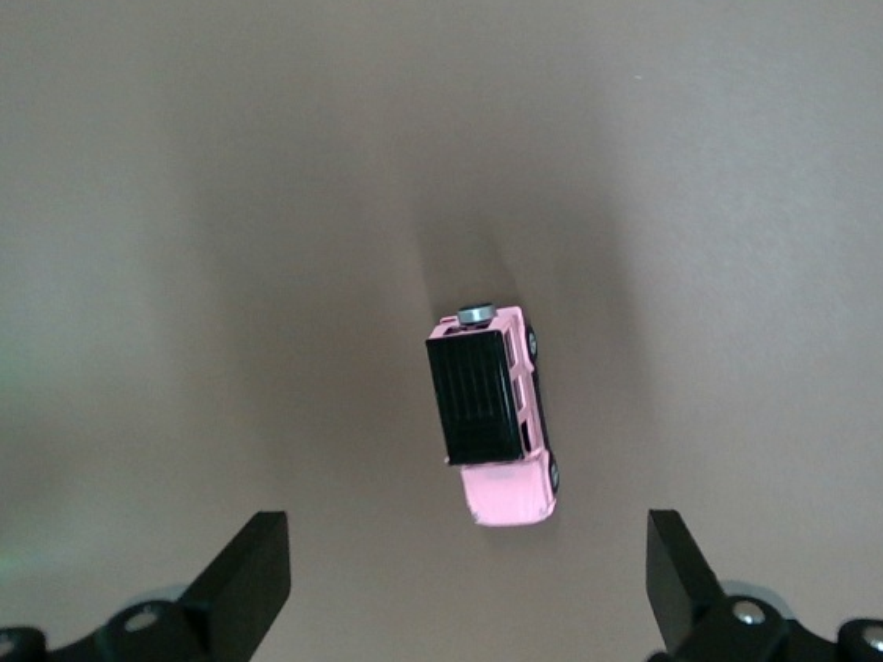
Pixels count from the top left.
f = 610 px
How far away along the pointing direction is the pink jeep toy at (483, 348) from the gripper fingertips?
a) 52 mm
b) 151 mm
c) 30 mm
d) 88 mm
b
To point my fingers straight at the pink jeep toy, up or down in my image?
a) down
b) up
b
